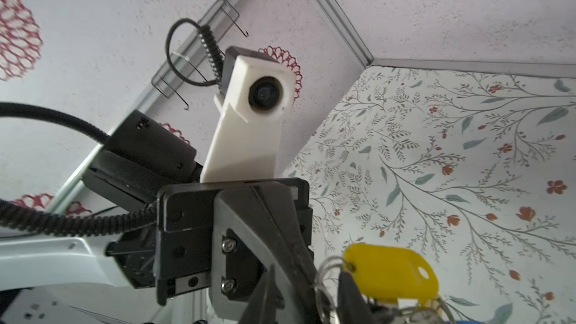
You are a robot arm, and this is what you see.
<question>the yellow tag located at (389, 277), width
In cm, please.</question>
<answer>2.3 centimeters</answer>
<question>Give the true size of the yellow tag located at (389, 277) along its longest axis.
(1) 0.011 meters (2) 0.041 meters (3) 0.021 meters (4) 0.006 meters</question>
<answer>2</answer>
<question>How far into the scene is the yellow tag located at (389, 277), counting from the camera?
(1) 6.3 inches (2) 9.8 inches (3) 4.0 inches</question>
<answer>3</answer>
